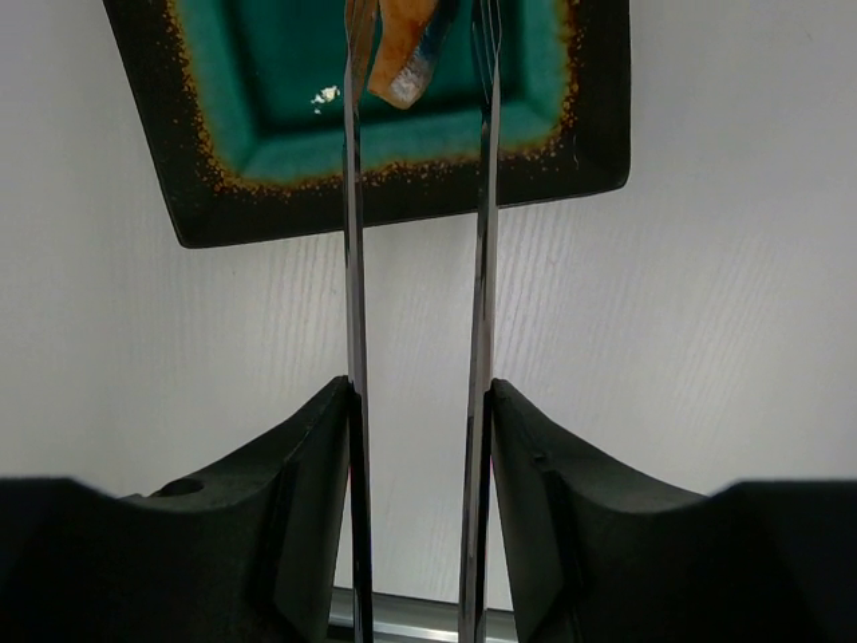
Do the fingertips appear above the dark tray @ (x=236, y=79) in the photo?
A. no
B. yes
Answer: A
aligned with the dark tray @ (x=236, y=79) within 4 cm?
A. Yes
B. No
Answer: B
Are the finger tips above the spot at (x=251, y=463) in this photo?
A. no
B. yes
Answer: B
